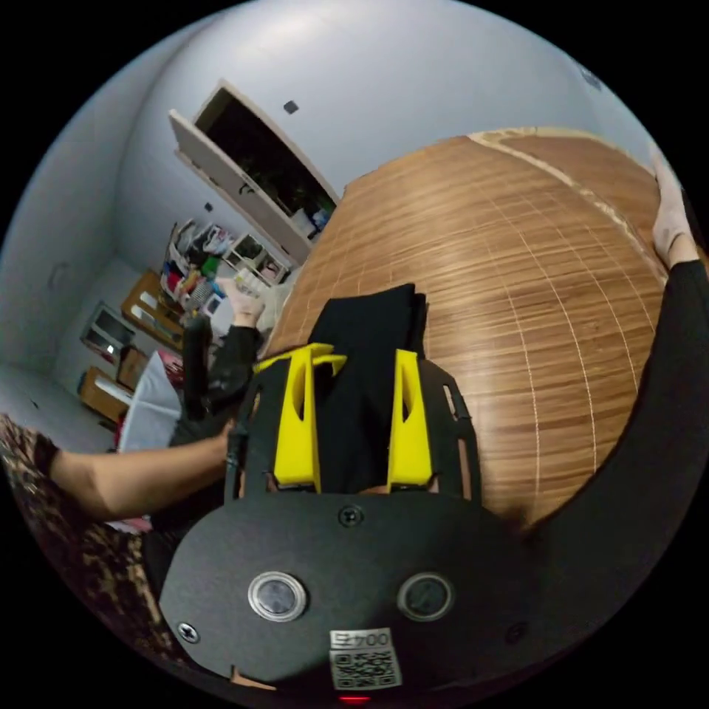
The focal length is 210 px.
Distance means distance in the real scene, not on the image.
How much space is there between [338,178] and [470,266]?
1.77 metres

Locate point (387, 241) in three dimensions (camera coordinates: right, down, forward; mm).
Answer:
(68, -260, 404)

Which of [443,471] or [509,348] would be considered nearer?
[443,471]

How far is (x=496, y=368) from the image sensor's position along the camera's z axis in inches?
7.12

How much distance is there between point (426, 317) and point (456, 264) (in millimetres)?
108

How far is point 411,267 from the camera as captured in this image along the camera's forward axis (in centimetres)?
32.2

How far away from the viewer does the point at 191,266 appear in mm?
1753

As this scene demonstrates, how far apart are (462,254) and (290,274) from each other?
2453 millimetres

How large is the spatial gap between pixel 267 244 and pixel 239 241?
1.076 feet

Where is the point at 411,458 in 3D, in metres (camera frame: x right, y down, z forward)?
(0.019, 0.034, 0.066)

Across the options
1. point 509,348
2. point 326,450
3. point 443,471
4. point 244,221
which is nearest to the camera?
point 443,471

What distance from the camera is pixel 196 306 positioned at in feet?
5.93

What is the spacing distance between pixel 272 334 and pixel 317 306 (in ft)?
0.49

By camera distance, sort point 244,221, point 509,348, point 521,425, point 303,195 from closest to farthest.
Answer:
point 521,425 → point 509,348 → point 244,221 → point 303,195

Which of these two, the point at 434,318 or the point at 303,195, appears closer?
the point at 434,318

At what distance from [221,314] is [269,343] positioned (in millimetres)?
1960

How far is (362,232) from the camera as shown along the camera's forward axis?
50.0 cm

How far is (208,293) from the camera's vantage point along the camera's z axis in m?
1.84

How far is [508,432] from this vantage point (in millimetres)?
150

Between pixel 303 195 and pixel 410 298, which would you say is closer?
pixel 410 298

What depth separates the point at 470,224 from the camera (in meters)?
0.29

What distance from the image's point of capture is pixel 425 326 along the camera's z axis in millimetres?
254

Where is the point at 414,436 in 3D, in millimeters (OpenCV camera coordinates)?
(22, 28, 72)
